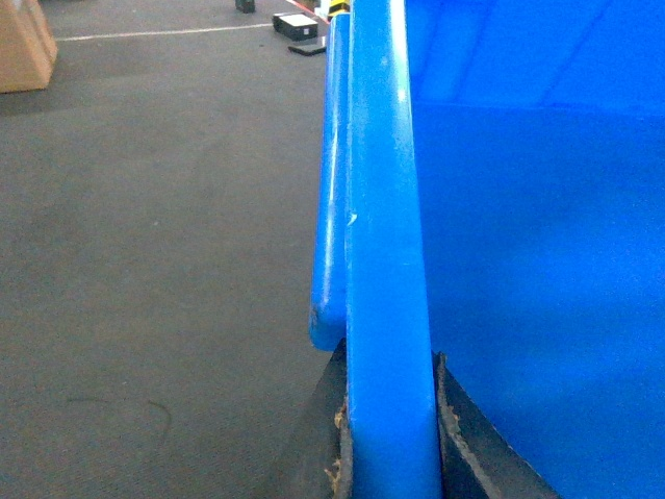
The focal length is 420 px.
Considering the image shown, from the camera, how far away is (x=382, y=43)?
0.378ft

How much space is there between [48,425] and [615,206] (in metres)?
0.473

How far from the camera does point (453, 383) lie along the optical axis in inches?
3.18

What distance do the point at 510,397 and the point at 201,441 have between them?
25.2cm

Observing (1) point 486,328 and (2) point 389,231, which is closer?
(2) point 389,231

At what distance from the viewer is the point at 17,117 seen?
794 mm

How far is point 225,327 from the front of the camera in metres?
0.436

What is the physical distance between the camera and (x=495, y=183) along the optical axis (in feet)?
0.936

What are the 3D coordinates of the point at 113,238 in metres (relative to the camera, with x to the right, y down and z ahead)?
(-0.278, -0.014, 0.543)

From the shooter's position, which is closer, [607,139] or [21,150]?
[607,139]

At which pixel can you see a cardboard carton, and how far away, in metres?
[23,46], 0.816 metres

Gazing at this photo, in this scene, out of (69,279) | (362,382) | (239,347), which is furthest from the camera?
(69,279)

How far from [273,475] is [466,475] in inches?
1.25

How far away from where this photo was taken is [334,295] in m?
0.092

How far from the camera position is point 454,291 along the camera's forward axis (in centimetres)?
26.4

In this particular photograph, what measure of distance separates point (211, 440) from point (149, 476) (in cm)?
5.1

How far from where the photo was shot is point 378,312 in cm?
7.9

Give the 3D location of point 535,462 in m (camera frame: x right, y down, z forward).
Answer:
(0.099, 0.104, 0.200)
